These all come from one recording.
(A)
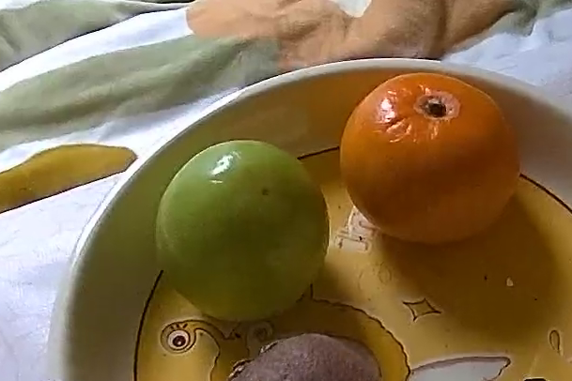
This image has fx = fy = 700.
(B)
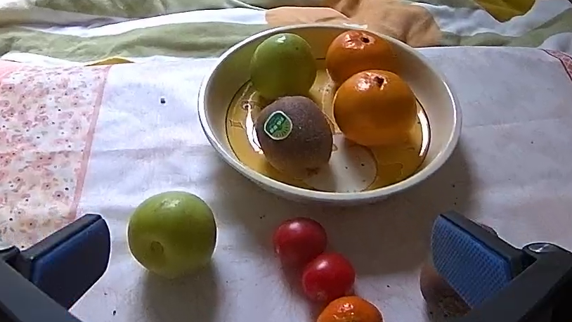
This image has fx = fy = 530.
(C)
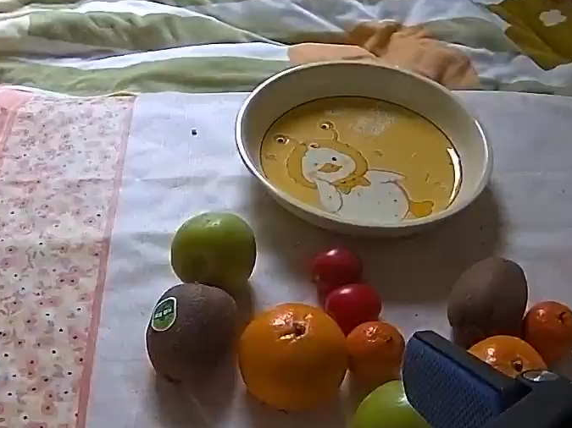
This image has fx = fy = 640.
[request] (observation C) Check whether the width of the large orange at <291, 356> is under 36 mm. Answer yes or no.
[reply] No
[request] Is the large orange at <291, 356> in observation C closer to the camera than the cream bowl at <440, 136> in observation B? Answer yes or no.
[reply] Yes
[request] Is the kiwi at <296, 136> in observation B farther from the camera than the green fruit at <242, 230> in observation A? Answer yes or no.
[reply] Yes
